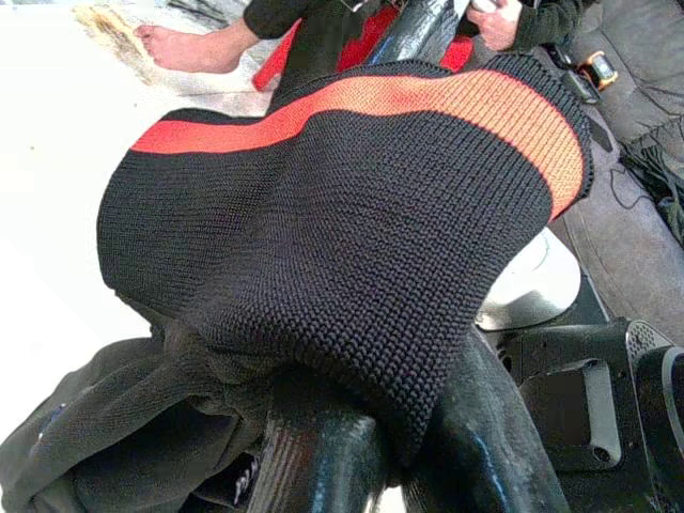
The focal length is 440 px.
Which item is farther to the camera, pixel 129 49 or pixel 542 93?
pixel 129 49

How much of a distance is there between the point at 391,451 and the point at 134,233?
77 mm

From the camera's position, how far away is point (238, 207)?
0.089 metres

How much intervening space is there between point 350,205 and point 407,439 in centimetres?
3.3

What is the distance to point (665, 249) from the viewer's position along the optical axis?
3.805ft

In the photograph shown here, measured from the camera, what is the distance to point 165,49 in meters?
0.911

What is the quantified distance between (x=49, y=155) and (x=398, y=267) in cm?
93.7

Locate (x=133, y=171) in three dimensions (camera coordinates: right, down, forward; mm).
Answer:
(-53, -21, 108)

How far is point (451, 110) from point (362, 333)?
0.037 meters

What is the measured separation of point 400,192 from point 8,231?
2.836 feet

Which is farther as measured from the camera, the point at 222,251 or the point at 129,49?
the point at 129,49

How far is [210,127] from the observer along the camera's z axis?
114 millimetres

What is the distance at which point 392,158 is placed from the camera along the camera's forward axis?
6.4 centimetres

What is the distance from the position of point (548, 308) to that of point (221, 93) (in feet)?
3.245

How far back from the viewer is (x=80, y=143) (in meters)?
0.830

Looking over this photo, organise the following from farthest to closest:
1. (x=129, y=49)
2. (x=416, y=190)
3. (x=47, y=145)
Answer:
(x=129, y=49) > (x=47, y=145) > (x=416, y=190)

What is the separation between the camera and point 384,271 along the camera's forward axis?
5.8 cm

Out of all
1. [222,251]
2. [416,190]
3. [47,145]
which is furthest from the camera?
[47,145]

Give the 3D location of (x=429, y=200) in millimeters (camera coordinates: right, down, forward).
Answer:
(11, -8, 60)

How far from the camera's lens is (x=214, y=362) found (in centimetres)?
6.9

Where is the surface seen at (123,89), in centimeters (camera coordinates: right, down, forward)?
(-47.1, -35.3, 91.9)

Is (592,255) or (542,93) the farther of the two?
(592,255)

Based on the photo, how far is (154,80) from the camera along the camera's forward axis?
3.183 ft
